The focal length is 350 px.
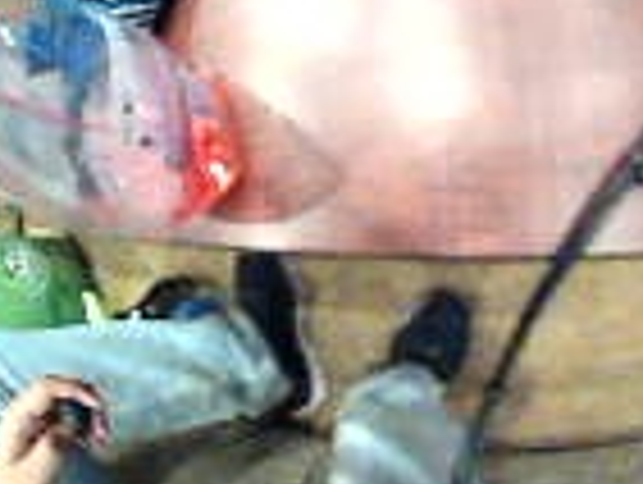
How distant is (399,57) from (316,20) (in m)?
0.053

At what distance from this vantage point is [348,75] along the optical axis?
164 mm

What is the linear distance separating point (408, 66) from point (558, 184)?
0.298 ft

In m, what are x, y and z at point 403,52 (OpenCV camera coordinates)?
(0.041, -0.091, 0.150)

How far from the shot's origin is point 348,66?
0.163m

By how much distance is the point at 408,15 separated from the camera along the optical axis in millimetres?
145

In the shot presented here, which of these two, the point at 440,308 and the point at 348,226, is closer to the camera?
the point at 348,226

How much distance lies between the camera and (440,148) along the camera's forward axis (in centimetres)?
15.3

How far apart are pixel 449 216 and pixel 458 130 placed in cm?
4.1

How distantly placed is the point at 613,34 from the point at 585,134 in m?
0.052

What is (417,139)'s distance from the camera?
0.514 feet

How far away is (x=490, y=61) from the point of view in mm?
135

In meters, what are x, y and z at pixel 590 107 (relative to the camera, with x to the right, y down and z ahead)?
(0.122, -0.054, 0.122)

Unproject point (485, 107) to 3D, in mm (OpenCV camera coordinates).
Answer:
(76, -59, 141)

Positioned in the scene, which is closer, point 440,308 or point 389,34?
point 389,34

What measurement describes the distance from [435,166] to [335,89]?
6.6 centimetres

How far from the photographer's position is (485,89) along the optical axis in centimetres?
13.9

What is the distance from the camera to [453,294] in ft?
2.402

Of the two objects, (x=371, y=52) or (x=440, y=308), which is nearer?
(x=371, y=52)

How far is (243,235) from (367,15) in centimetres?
14.4

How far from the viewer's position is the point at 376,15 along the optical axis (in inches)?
5.95
